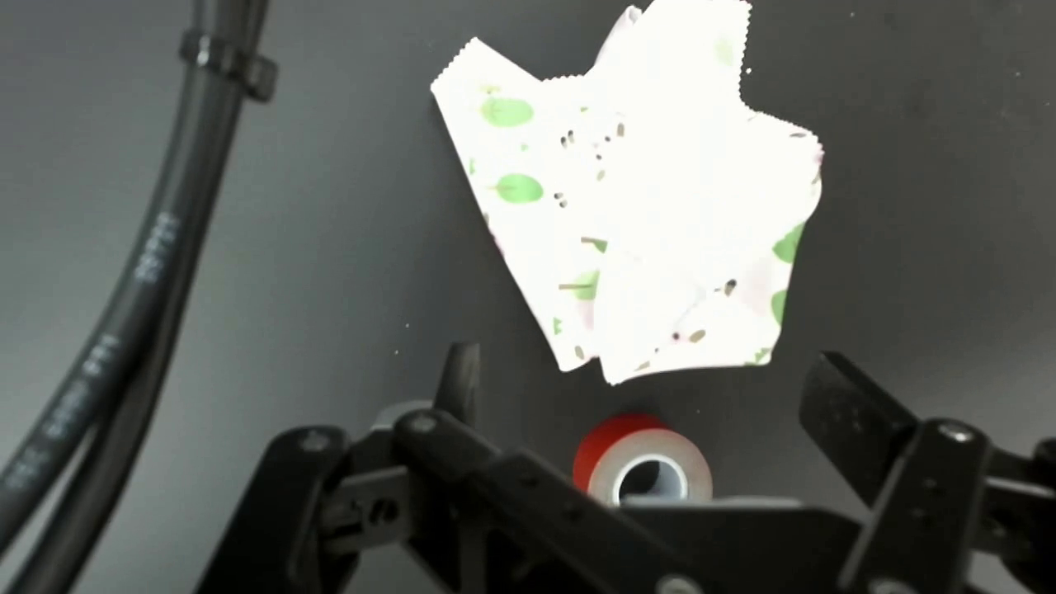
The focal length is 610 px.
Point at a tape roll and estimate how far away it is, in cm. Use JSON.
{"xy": [639, 463], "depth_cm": 25.3}
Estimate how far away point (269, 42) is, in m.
0.225
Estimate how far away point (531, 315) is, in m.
0.253
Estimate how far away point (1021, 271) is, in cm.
29.2
